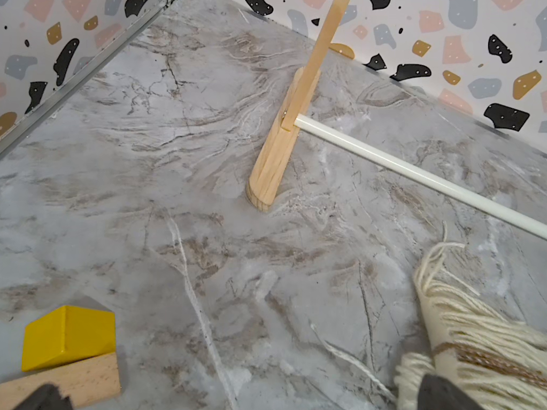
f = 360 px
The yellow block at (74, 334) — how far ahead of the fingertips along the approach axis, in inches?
4.0 in
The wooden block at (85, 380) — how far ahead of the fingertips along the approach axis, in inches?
3.5 in
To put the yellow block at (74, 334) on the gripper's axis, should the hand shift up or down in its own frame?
down
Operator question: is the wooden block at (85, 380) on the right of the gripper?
nope
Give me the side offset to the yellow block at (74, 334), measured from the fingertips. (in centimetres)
left 10.7 cm
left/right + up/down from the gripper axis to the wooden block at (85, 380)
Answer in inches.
left 3.9 in, then down 4.3 in
